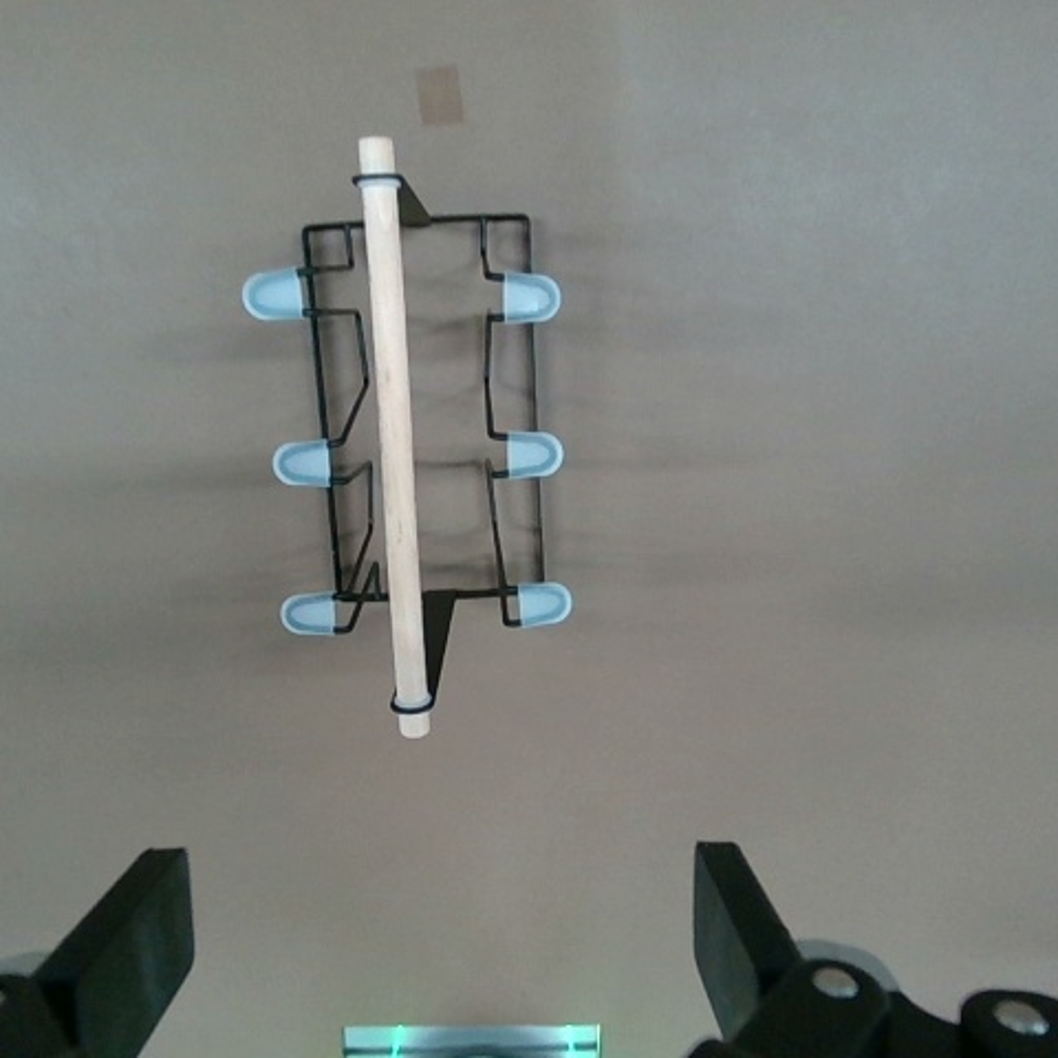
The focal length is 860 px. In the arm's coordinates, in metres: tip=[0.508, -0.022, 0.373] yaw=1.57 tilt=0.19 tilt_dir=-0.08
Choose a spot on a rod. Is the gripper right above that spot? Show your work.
Rod: at (378, 153)
Spot straight below the gripper: (492, 475)
Error right in the picture: about -0.037 m
Error up in the picture: about 0.158 m
Picture right, in the arm's axes = (cos(yaw), sin(yaw)) = (cos(1.57), sin(1.57)) = (0.001, 1.000)
Picture up, in the arm's axes = (-sin(yaw), cos(yaw)) = (-1.000, 0.001)
Move = error right * picture right + error up * picture up = -0.037 * (0.001, 1.000) + 0.158 * (-1.000, 0.001) = (-0.158, -0.037) m
New position = tip + move = (0.508, -0.022) + (-0.158, -0.037) = (0.350, -0.059) m
Distance to move = sqrt((-0.158)^2 + (-0.037)^2) = 0.162 m
Lined up (within 0.02 m)? 0.162 >= 0.02, so no
